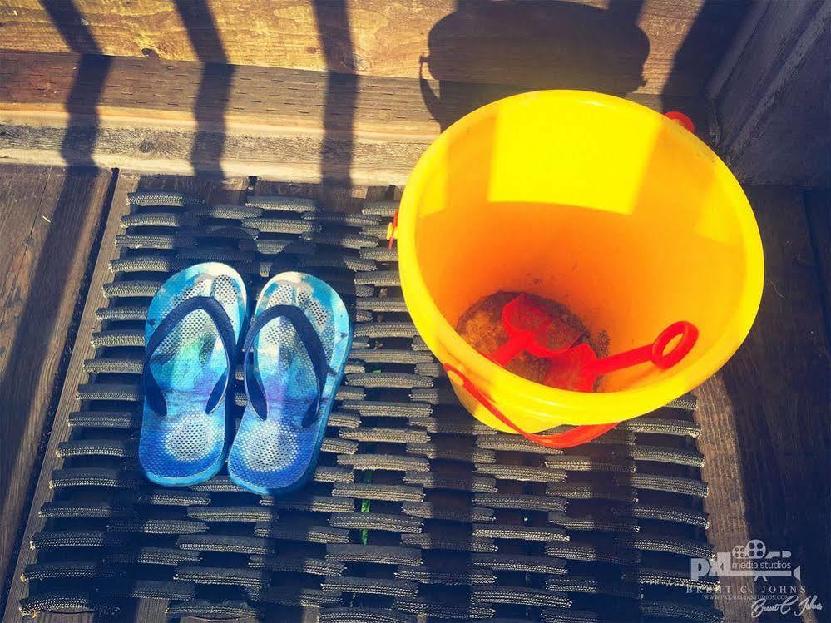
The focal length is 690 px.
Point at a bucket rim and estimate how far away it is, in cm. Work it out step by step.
Location: (549, 394)
Opposite edges: (399, 249), (751, 324)
Apparent size = sqrt((751 - 399)^2 + (324 - 249)^2) = 360 px
Real size ≈ 19.8 cm
Depth = focal length * real size / apparent size = 690 * 19.8 / 360 = 38.0 cm
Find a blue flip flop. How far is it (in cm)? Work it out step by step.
Location: (289, 383)
Opposite edges: (264, 494), (309, 274)
Apparent size = sqrt((309 - 264)^2 + (494 - 274)^2) = 225 px
Real size ≈ 18.0 cm
Depth = focal length * real size / apparent size = 690 * 18.0 / 225 = 55.2 cm
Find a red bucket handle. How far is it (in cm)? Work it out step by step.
Location: (539, 440)
Opposite edges: (444, 368), (591, 440)
Apparent size = sqrt((591 - 444)^2 + (440 - 368)^2) = 164 px
Real size ≈ 10.5 cm
Depth = focal length * real size / apparent size = 690 * 10.5 / 164 = 44.2 cm
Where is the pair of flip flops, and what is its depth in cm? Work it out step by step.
Location: (270, 377)
Opposite edges: (189, 483), (292, 272)
Apparent size = sqrt((292 - 189)^2 + (483 - 272)^2) = 235 px
Real size ≈ 19.0 cm
Depth = focal length * real size / apparent size = 690 * 19.0 / 235 = 55.8 cm
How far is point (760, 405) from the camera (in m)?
0.554
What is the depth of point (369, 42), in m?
0.587
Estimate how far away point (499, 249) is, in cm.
52.9
